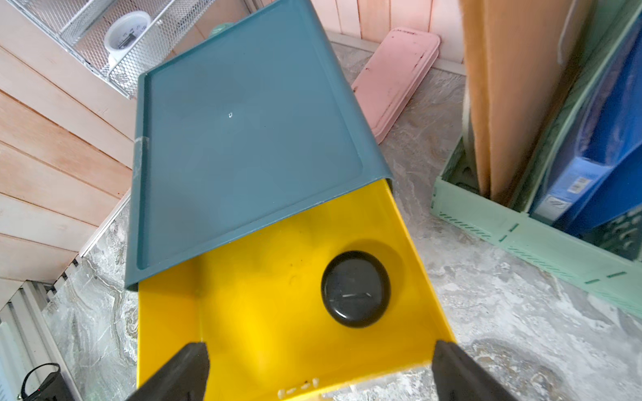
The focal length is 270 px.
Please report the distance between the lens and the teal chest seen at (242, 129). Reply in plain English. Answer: The teal chest seen at (242, 129) is at a depth of 20.5 cm.
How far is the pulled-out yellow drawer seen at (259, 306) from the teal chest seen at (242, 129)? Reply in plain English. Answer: The distance from the pulled-out yellow drawer seen at (259, 306) to the teal chest seen at (242, 129) is 12.7 cm.
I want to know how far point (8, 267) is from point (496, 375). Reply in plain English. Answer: Taking depth into account, point (8, 267) and point (496, 375) are 78.7 cm apart.
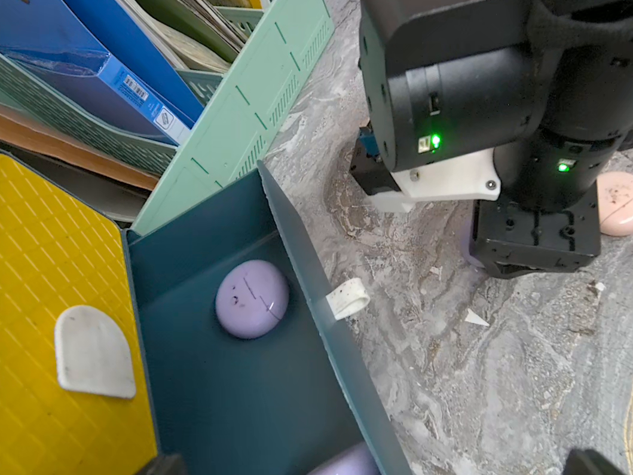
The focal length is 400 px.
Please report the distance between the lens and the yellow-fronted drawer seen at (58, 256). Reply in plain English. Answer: The yellow-fronted drawer seen at (58, 256) is at a depth of 19.6 cm.
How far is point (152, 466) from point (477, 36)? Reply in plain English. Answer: The distance from point (152, 466) to point (477, 36) is 14.0 cm.
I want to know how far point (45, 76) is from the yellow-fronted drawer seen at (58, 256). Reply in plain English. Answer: Taking depth into account, point (45, 76) and the yellow-fronted drawer seen at (58, 256) are 24.1 cm apart.
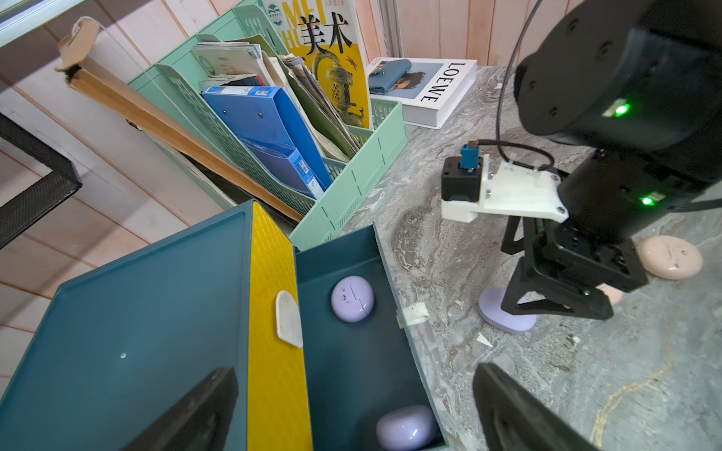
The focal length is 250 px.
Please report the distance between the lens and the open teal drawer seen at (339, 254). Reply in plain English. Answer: The open teal drawer seen at (339, 254) is at a depth of 29.4 cm.
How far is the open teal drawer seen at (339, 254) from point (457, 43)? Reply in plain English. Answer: The distance from the open teal drawer seen at (339, 254) to point (457, 43) is 64.4 cm.
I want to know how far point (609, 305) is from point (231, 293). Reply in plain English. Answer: Taking depth into account, point (609, 305) and point (231, 293) are 26.3 cm apart.
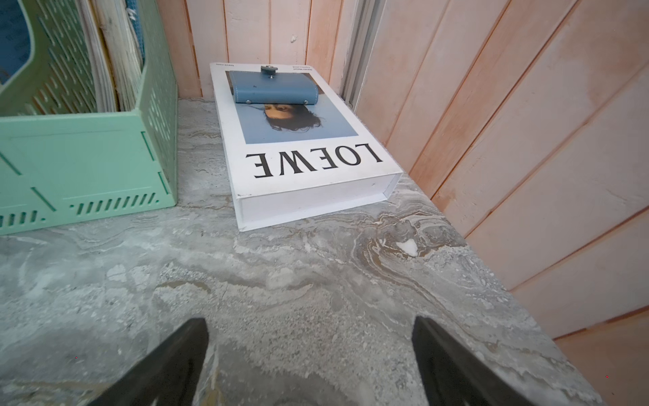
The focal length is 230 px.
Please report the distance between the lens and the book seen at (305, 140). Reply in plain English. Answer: The book seen at (305, 140) is at a depth of 25.5 cm.
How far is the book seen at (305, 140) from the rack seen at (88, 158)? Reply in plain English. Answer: The distance from the book seen at (305, 140) to the rack seen at (88, 158) is 18.3 cm.
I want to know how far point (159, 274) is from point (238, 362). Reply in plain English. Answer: Taking depth into account, point (159, 274) and point (238, 362) are 8.9 cm apart.
